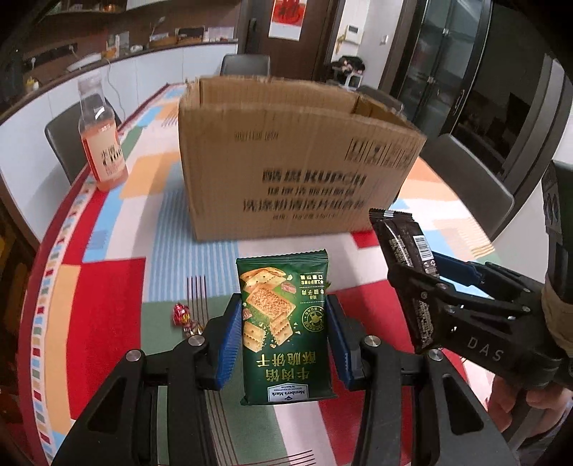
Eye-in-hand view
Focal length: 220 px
estimated depth of pixel (316, 231) ... 258 mm
pixel (128, 242) camera range ... 217 mm
pixel (354, 205) depth from viewpoint ... 233 mm
distance between pixel (417, 308) and pixel (400, 155) ... 145 mm
measured distance pixel (349, 328) to pixel (128, 242) ... 255 mm
pixel (349, 328) range from camera ... 86 mm
depth to pixel (417, 308) ... 129 mm
pixel (122, 206) depth from viewpoint ... 251 mm
